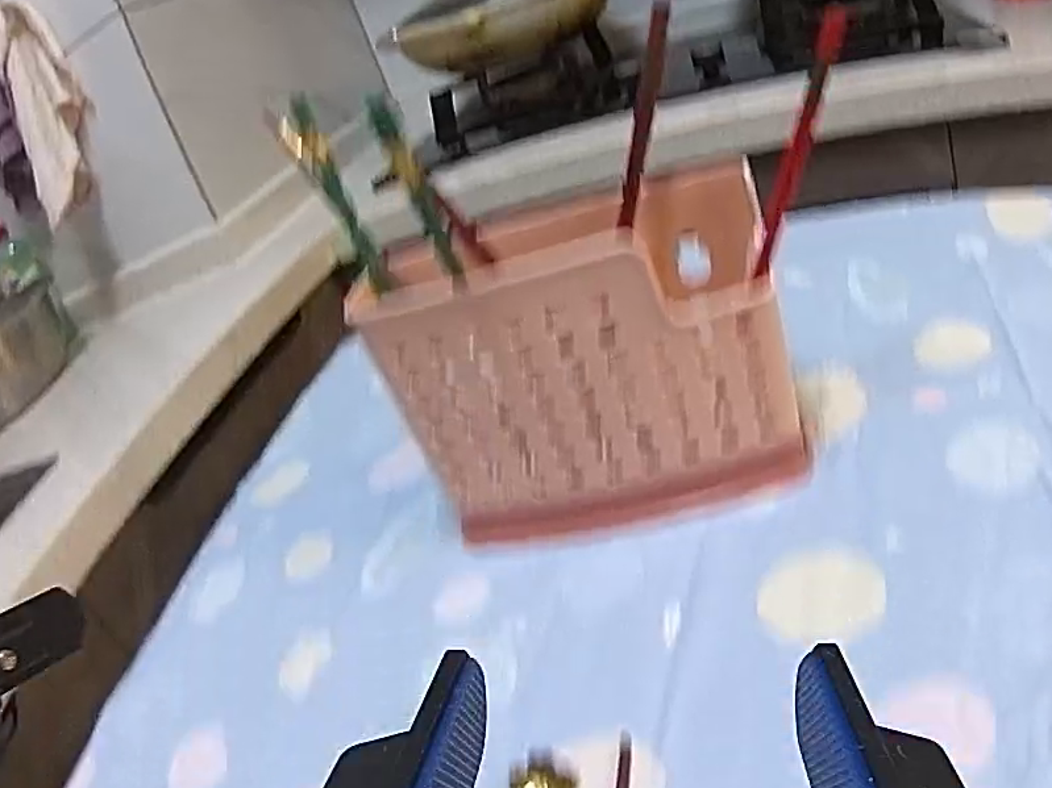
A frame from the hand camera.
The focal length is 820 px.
What's the camera depth reading for the red chopstick at (x=784, y=182)? Answer in centimeters.
Answer:
It's about 32.9cm away.
What does the pink perforated utensil holder measure across? Answer in centimeters.
Answer:
Maybe 17.7cm.
I'm wondering how far the red chopstick at (x=784, y=182) is from the pink perforated utensil holder at (x=602, y=378). Answer in centimeters.
Answer:
Somewhere around 11.6cm.
